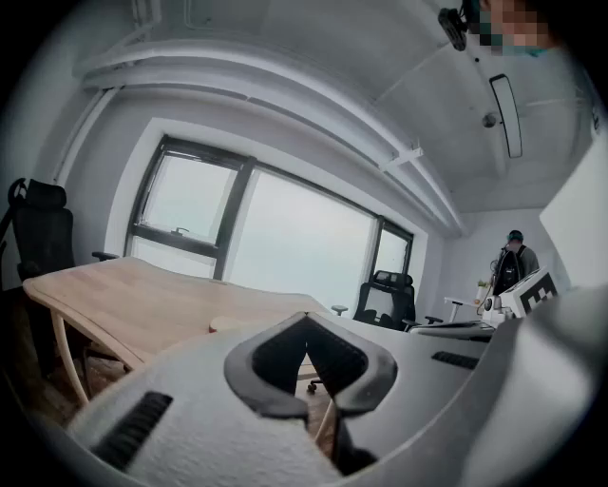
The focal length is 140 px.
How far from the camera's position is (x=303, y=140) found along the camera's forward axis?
1.057 metres

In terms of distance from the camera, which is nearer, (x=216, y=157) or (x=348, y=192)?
(x=216, y=157)

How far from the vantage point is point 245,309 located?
60.5 centimetres

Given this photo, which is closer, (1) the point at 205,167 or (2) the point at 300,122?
(2) the point at 300,122

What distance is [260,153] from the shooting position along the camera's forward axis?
1077mm

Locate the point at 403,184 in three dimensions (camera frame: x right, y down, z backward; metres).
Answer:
(1.060, -0.626, -1.300)

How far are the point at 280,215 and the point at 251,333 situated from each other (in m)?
1.351

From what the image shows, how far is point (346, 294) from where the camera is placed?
66.23 inches

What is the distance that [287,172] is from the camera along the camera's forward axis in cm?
131.0

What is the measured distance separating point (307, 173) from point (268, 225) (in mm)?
614

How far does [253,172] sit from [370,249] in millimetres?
1625

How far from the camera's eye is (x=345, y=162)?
121.9 cm

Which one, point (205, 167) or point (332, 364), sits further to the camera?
point (205, 167)

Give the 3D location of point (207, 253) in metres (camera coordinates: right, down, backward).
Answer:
(-0.804, 0.093, -1.058)

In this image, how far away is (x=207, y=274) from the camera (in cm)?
108.0

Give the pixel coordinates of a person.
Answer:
(513, 263)

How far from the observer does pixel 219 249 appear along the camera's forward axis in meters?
1.085

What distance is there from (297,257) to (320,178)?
80.6 centimetres
